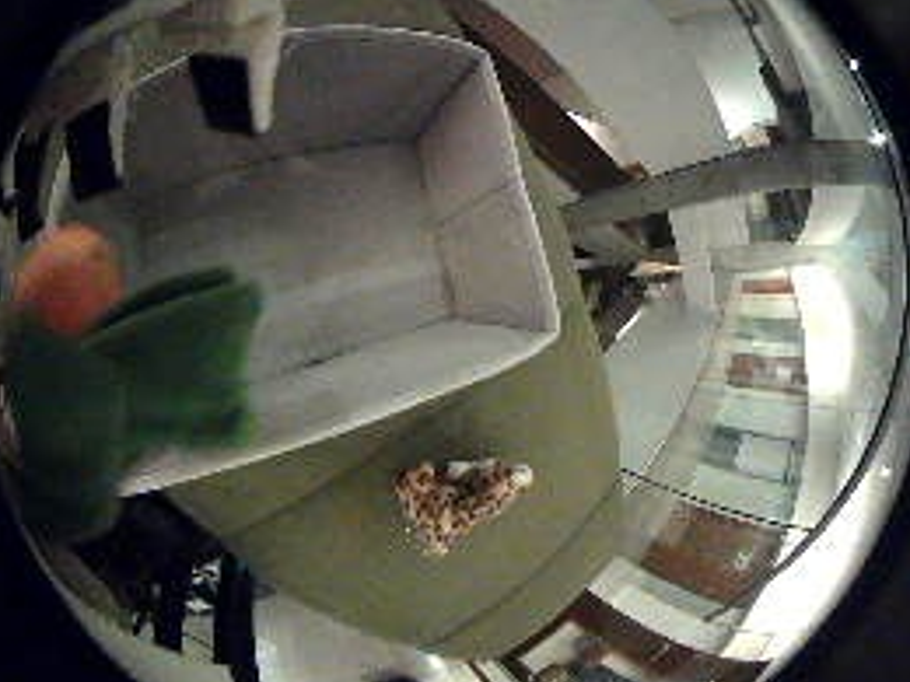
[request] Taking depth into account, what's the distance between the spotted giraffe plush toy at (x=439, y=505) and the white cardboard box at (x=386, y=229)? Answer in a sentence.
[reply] The distance is about 310 millimetres.
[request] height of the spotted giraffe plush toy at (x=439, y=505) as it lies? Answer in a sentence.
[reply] Its top is 111 millimetres up.
